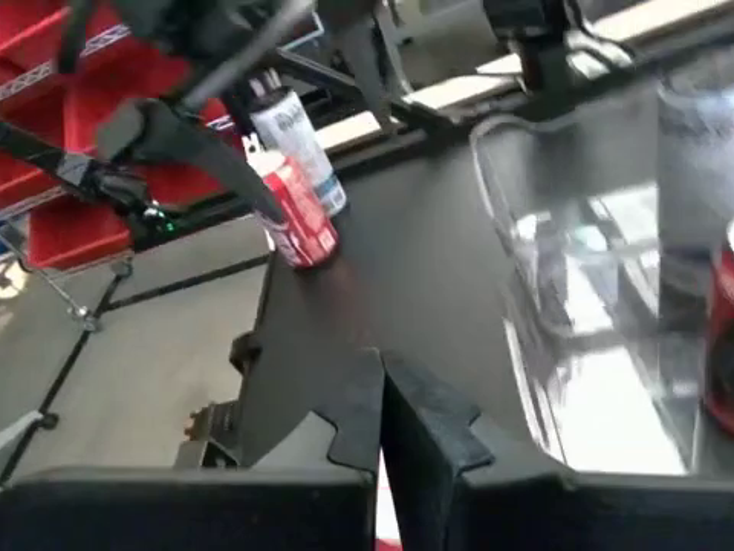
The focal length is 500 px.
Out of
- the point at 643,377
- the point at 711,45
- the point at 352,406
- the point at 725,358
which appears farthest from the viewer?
the point at 711,45

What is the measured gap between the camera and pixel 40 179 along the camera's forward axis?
170.4cm

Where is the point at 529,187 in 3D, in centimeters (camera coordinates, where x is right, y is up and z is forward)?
(16.4, 8.9, 51.7)

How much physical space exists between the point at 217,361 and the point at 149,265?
1082 millimetres

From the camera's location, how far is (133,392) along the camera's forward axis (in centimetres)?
189.4

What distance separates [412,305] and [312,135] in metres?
0.231

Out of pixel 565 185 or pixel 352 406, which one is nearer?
pixel 352 406

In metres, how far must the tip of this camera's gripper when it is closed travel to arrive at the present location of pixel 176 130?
0.201

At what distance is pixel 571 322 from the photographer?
38.8 cm

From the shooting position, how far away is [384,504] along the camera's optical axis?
0.329 metres

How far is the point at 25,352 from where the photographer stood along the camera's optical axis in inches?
95.90

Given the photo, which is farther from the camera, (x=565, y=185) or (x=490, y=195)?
(x=565, y=185)

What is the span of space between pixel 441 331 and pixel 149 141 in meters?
0.274

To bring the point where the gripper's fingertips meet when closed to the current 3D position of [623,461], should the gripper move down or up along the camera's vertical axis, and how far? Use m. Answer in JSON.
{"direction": "down", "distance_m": 0.092}

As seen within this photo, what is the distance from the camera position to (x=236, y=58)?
0.840 ft

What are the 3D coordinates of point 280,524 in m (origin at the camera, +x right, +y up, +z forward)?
(-0.006, -0.018, 0.035)

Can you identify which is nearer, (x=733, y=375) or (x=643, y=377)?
(x=733, y=375)

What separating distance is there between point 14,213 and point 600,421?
218.4 cm

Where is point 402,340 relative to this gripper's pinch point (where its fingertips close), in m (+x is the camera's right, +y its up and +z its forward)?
(0.028, -0.037, 0.325)

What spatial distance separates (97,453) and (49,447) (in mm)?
293

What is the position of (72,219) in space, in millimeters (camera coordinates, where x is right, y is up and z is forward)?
(-1306, 248, 2101)

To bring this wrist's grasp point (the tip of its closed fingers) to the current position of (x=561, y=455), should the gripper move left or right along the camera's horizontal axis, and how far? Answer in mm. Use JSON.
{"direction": "right", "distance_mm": 119}

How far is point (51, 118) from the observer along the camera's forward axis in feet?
5.514

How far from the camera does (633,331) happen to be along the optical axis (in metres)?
0.364

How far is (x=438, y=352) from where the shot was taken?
1.351 ft

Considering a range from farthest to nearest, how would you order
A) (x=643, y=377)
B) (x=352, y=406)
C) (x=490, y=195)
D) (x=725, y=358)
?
1. (x=490, y=195)
2. (x=643, y=377)
3. (x=725, y=358)
4. (x=352, y=406)

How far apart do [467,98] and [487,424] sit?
67.8 cm
